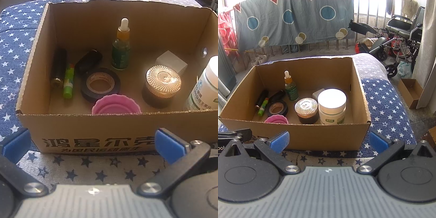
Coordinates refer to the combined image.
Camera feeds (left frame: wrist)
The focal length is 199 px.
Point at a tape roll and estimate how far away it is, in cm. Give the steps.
Pixel: (100, 84)
Edges: (80, 91), (118, 76)
Span in pixels = √((118 - 80)² + (91 - 76)²) = 41 px
True span ≈ 6.9 cm
Distance from the camera = focal length · true span / span in pixels = 199 · 6.9 / 41 = 33.5 cm
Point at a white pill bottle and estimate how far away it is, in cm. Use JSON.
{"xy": [213, 85], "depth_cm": 22.8}
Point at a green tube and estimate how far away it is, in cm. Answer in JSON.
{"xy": [69, 81], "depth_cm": 33.4}
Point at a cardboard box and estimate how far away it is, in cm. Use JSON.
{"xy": [144, 125], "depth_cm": 20.5}
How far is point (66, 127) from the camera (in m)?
0.203
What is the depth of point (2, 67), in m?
0.388
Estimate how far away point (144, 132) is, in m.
0.218
